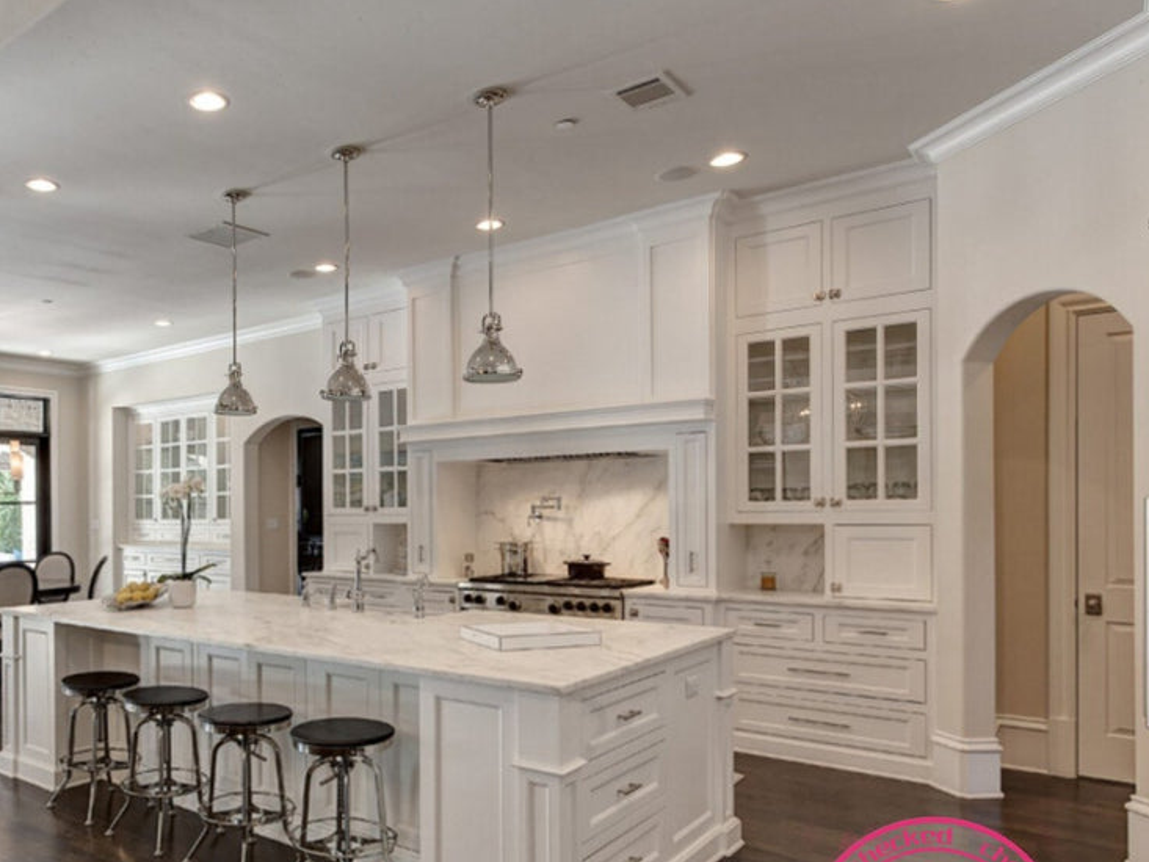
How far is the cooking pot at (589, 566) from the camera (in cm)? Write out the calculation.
Endpoints: (565, 564), (609, 564)
Physical span ≈ 28.7 cm
Span in pixels = 609 - 565 = 44 px
Focal length ≈ 830 px
Distance = focal length × physical span / span in pixels = 830 × 28.7 / 44 = 541.4 cm
